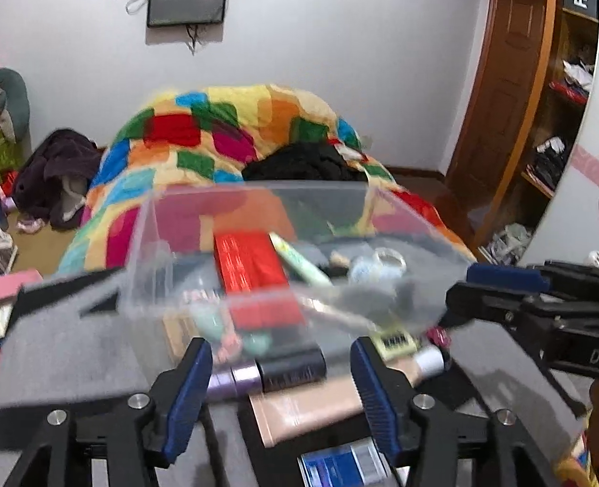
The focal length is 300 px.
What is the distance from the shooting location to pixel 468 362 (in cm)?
22.0

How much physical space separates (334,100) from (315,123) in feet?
3.41

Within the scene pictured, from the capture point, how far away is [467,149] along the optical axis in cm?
205.5

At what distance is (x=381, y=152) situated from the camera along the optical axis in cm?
216.7

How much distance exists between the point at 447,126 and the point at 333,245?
2.41 m

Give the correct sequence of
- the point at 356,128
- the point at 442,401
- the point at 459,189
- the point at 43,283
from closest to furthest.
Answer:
the point at 442,401 < the point at 43,283 < the point at 356,128 < the point at 459,189

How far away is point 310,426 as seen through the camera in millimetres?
155

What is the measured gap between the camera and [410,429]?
0.06 m

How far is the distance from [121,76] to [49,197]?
3.232ft

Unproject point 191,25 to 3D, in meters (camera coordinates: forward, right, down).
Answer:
(1.183, -0.545, -1.182)

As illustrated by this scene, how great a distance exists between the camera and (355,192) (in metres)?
0.33

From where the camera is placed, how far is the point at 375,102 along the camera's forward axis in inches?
73.36

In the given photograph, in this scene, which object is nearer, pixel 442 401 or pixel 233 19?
pixel 442 401

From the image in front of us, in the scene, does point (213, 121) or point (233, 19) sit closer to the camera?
point (213, 121)

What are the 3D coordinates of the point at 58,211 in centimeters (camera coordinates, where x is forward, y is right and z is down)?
(67.4, -72.1, -11.5)

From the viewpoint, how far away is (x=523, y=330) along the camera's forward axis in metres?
0.11

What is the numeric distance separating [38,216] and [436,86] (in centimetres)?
251.1

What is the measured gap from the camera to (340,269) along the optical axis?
27.9 cm

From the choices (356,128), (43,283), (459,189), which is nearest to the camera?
(43,283)

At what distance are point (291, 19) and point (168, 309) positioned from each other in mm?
1786

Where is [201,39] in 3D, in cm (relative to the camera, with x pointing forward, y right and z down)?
(126.8, -50.9, -112.5)

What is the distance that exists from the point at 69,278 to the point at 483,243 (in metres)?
1.74

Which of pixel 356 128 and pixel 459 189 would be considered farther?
pixel 459 189
